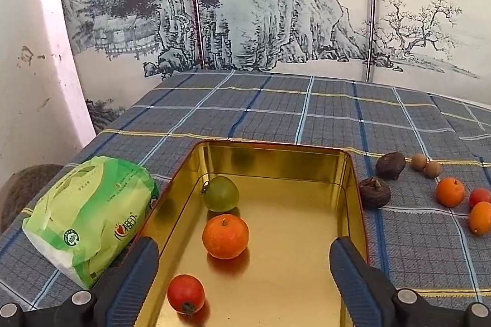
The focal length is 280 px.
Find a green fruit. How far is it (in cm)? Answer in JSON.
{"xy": [221, 193], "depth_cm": 27.8}
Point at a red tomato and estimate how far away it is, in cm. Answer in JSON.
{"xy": [481, 197], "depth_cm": 24.8}
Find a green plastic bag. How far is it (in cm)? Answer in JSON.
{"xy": [91, 210], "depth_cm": 22.7}
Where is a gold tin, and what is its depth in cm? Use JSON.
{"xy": [342, 177], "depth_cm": 30.6}
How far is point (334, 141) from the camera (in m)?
0.40
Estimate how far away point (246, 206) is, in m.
0.30
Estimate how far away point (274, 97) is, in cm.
55.5
